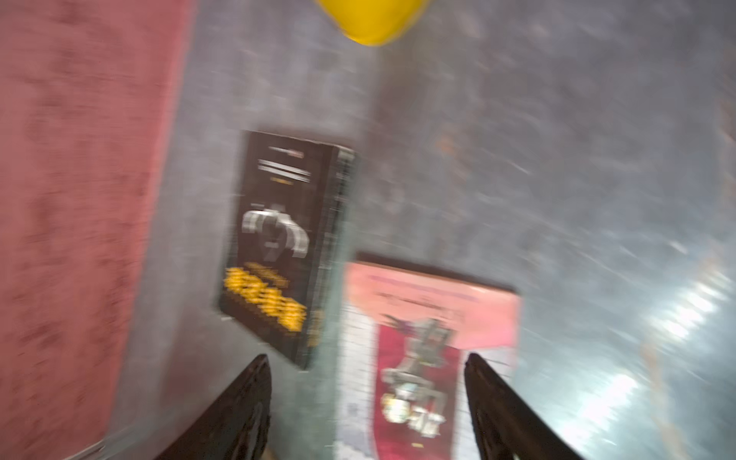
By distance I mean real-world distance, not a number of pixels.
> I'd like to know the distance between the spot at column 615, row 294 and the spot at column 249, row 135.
0.344m
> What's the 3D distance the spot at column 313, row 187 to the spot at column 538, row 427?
0.225m
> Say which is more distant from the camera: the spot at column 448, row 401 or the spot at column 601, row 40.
The spot at column 448, row 401
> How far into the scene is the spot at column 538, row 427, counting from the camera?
0.062m
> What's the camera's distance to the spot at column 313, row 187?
0.251m
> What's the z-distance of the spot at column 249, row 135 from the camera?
0.300m
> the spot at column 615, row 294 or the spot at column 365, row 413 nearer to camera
The spot at column 615, row 294
